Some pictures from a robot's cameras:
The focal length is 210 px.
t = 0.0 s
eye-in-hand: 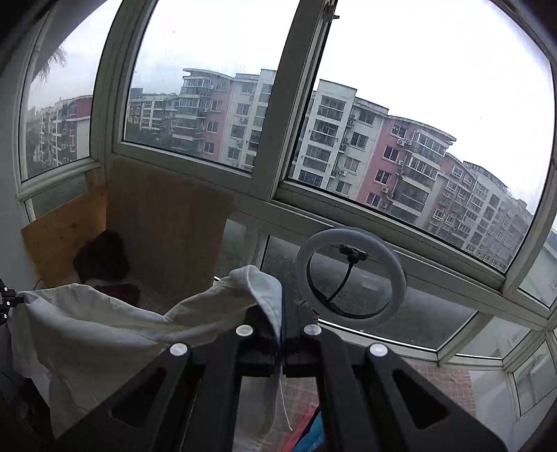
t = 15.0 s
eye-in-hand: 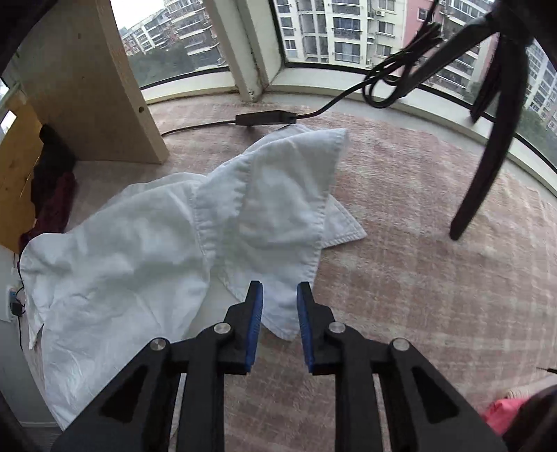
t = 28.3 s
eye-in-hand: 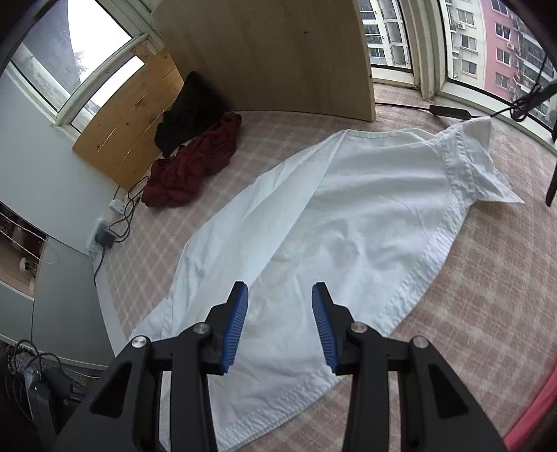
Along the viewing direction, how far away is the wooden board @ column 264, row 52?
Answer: 0.288 m
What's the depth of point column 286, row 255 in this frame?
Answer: 0.235 m
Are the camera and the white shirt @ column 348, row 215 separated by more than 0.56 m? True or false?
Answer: False
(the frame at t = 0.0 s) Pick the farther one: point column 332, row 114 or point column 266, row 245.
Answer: Point column 266, row 245
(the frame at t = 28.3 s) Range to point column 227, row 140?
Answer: 0.368 m
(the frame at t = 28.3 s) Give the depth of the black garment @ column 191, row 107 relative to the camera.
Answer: 0.477 m
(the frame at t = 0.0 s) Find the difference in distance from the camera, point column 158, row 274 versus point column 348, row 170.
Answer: 0.124 m
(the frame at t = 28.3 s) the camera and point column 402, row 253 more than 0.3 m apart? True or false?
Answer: False
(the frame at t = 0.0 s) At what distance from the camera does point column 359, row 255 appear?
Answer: 0.442 m
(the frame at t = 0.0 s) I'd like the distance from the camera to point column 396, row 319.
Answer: 0.618 m
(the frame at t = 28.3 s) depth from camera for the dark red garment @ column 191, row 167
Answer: 0.341 m
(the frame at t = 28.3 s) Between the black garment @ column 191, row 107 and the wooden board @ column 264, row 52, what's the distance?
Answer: 0.284 m
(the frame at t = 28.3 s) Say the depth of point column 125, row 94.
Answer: 0.440 m
